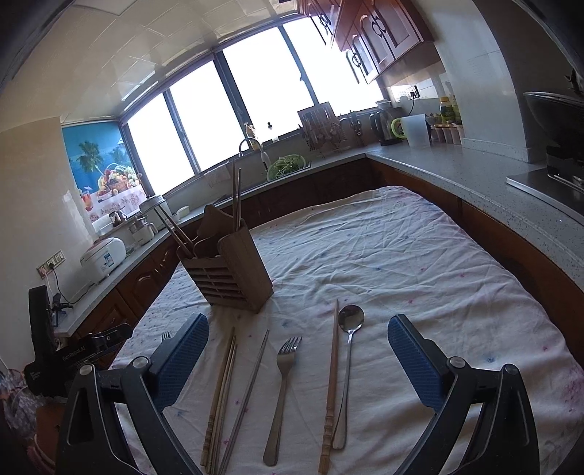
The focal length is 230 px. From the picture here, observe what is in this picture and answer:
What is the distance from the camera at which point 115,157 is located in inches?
63.90

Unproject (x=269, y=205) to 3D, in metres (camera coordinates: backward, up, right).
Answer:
(-1.407, 0.284, -0.173)

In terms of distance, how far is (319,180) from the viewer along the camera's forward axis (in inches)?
51.64

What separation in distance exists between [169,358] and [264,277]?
31.7 cm

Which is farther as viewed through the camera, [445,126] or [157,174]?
[157,174]

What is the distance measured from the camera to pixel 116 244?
3.770ft

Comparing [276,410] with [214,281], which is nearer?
[276,410]

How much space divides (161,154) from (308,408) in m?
2.601

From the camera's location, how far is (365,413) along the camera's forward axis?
0.163 m

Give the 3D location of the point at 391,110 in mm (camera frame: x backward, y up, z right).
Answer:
(-1533, 1201, 809)

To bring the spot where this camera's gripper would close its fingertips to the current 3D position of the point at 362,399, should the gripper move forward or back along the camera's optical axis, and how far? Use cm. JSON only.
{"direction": "forward", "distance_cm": 4.8}

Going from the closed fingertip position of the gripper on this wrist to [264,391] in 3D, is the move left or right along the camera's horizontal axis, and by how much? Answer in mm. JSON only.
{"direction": "left", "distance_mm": 39}

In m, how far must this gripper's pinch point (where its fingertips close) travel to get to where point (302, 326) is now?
0.187

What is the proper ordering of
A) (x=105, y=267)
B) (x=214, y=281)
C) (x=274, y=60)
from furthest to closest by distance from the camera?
(x=274, y=60) > (x=105, y=267) > (x=214, y=281)

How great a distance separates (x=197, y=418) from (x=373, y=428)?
0.689 ft

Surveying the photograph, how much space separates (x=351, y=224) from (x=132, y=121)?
2.762 meters

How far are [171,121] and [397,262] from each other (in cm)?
247.8

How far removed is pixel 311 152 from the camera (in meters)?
1.660

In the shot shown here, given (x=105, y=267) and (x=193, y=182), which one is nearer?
(x=105, y=267)

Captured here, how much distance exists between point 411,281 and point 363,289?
0.072 m

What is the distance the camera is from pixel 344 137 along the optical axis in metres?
1.502

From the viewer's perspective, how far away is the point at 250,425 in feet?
0.609

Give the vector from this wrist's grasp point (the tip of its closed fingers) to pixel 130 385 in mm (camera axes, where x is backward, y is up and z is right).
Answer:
(80, -8, -56)

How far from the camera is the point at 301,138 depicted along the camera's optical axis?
5.519ft

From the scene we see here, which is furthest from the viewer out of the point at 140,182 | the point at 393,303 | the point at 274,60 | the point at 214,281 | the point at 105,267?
the point at 140,182

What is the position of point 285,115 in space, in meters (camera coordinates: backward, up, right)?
(-1.756, 1.208, -0.103)

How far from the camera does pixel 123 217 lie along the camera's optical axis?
1.559 metres
